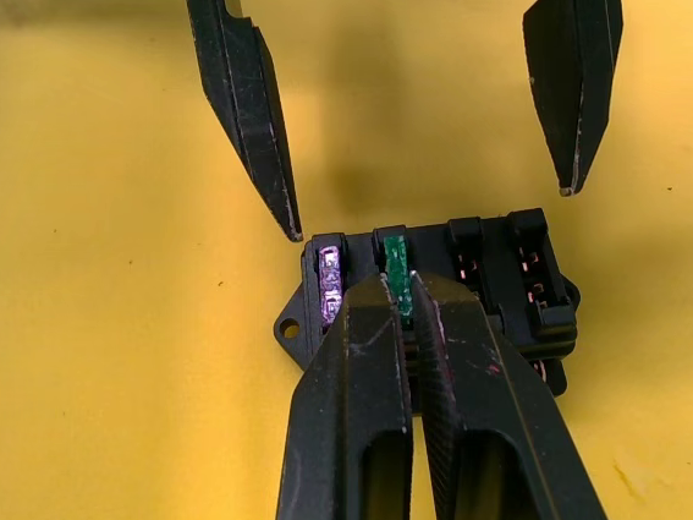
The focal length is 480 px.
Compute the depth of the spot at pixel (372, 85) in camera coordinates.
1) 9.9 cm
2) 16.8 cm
2
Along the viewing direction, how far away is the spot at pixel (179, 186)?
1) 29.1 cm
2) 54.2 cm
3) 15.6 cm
3
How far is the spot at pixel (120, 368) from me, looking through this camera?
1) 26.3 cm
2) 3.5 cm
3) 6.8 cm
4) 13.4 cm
4
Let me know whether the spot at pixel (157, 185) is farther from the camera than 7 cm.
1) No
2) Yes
2
